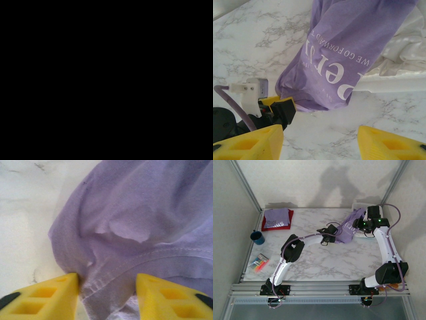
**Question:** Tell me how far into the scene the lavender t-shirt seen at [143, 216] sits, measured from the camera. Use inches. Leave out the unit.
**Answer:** 3.3

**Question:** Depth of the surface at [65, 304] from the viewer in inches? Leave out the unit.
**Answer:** 2.8

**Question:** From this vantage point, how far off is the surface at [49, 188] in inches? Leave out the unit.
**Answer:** 3.7

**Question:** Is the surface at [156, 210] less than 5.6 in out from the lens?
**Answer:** yes

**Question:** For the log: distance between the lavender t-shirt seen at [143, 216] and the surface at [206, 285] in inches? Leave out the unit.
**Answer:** 2.9

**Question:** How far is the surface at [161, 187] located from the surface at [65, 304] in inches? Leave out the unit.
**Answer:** 3.6

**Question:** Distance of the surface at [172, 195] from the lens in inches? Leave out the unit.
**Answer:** 3.3

